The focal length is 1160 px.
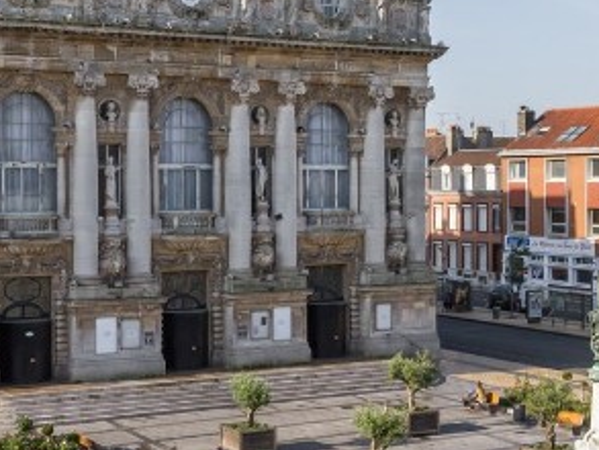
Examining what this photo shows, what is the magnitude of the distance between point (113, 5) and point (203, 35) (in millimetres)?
4500

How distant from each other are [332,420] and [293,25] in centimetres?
1979

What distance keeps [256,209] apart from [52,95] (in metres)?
11.9

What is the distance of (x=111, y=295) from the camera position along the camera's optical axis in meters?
52.2

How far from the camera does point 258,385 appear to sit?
43.0 m

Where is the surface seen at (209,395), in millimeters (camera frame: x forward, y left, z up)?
(51821, 4031, -7630)

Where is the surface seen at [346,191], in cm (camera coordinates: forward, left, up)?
(6046, -242, 176)

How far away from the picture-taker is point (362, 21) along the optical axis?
2343 inches

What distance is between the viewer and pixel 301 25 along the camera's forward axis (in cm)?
5758

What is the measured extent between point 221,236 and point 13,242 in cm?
1040

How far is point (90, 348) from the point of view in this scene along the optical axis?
51767mm

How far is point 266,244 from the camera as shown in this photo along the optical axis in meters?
56.6

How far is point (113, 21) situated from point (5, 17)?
16.9ft

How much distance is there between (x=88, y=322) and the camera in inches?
2037

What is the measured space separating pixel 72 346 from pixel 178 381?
5048mm

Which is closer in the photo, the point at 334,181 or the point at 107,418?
the point at 107,418

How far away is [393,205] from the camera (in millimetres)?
60859

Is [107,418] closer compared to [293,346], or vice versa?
[107,418]

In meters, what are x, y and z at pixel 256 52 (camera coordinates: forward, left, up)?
(56.29, 2.10, 8.42)

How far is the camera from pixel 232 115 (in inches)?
2197

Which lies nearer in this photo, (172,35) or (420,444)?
(420,444)
